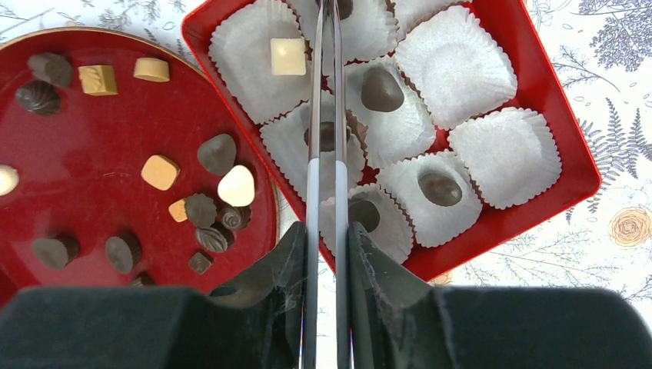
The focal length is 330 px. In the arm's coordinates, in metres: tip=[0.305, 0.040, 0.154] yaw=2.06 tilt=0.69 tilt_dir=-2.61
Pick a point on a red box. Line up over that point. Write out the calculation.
Red box: pixel (506, 22)
Where the gripper would land: (334, 177)
Offset right in the image ≈ 0.124 m
Offset up in the image ≈ 0.119 m
Image right, in the arm's axes = (cos(yaw), sin(yaw)) = (cos(2.06), sin(2.06)) = (-0.470, 0.883)
Image up, in the arm's axes = (-sin(yaw), cos(yaw)) = (-0.883, -0.470)
Move = offset right × image right + offset up × image up = 0.124 × (-0.470, 0.883) + 0.119 × (-0.883, -0.470) = (-0.163, 0.054) m
New position = tip + move = (0.305, 0.040) + (-0.163, 0.054) = (0.142, 0.094) m
Distance to move = √((-0.163)² + 0.054²) = 0.172 m
Lined up before the move (within 0.02 m)? 0.172 ≥ 0.02, so no
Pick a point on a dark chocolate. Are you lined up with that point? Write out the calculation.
Dark chocolate: pixel (381, 94)
Where the gripper would land: (334, 177)
Offset right in the image ≈ 0.038 m
Offset up in the image ≈ 0.069 m
Image right, in the arm's axes = (cos(yaw), sin(yaw)) = (cos(2.06), sin(2.06)) = (-0.470, 0.883)
Image up, in the arm's axes = (-sin(yaw), cos(yaw)) = (-0.883, -0.470)
Move = offset right × image right + offset up × image up = 0.038 × (-0.470, 0.883) + 0.069 × (-0.883, -0.470) = (-0.079, 0.001) m
New position = tip + move = (0.305, 0.040) + (-0.079, 0.001) = (0.226, 0.041) m
Distance to move = √((-0.079)² + 0.001²) = 0.079 m
Lined up (within 0.02 m)? 0.079 ≥ 0.02, so no
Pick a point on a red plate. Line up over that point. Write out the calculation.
Red plate: pixel (78, 151)
Where the gripper would land: (334, 177)
Offset right in the image ≈ -0.231 m
Offset up in the image ≈ 0.024 m
Image right, in the arm's axes = (cos(yaw), sin(yaw)) = (cos(2.06), sin(2.06)) = (-0.470, 0.883)
Image up, in the arm's axes = (-sin(yaw), cos(yaw)) = (-0.883, -0.470)
Move = offset right × image right + offset up × image up = -0.231 × (-0.470, 0.883) + 0.024 × (-0.883, -0.470) = (0.087, -0.215) m
New position = tip + move = (0.305, 0.040) + (0.087, -0.215) = (0.392, -0.175) m
Distance to move = √(0.087² + (-0.215)²) = 0.232 m
Lined up before the move (within 0.02 m)? 0.232 ≥ 0.02, so no
